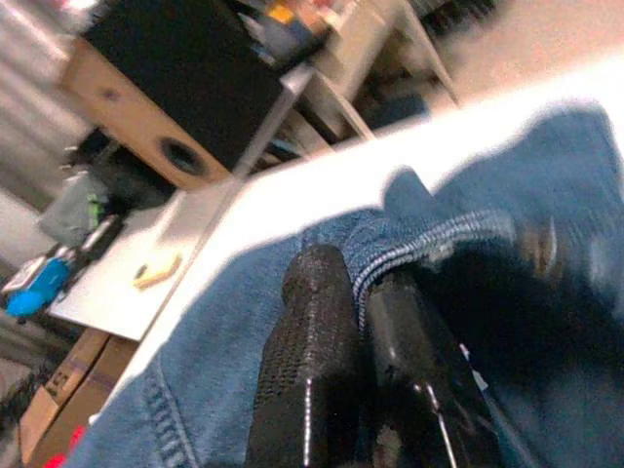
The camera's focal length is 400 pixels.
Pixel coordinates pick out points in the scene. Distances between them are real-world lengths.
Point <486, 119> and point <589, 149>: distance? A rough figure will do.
Approx. 0.15 meters.
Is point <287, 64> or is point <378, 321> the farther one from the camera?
Point <287, 64>.
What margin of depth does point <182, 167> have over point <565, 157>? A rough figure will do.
Approx. 0.56 meters.
